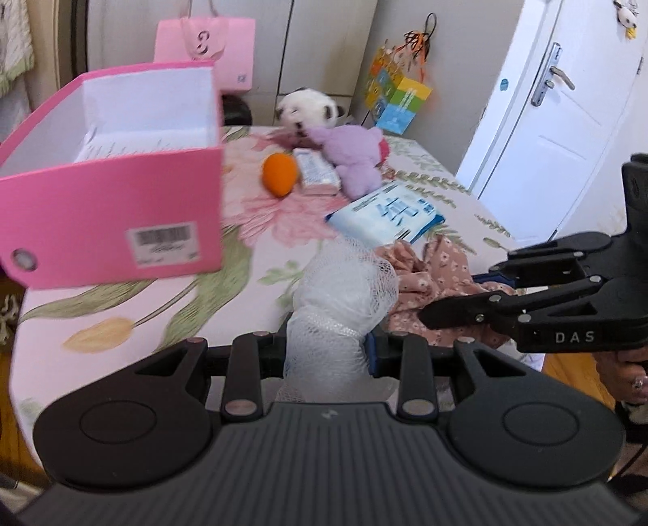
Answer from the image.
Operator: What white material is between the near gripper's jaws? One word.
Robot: Mesh
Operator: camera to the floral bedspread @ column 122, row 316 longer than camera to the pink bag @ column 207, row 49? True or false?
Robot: False.
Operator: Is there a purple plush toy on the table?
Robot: Yes, there is
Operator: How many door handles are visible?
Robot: Just one
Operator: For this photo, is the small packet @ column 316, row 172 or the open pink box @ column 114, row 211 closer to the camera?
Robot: open pink box
